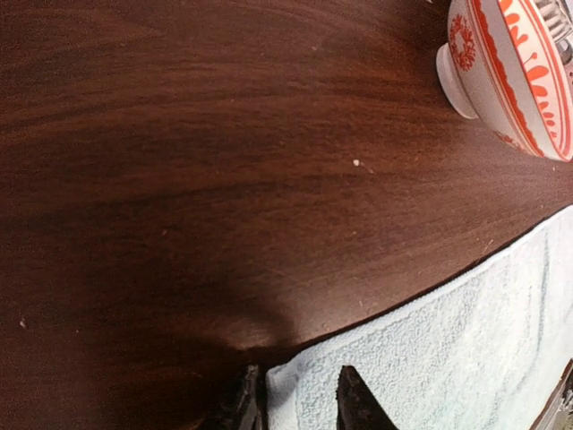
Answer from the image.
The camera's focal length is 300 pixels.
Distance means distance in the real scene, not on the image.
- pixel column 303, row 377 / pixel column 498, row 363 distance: 18.2 cm
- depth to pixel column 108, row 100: 7.5 cm
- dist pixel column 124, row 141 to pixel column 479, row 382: 24.9 cm
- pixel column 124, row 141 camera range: 7.8 cm
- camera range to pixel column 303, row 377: 10.5 cm
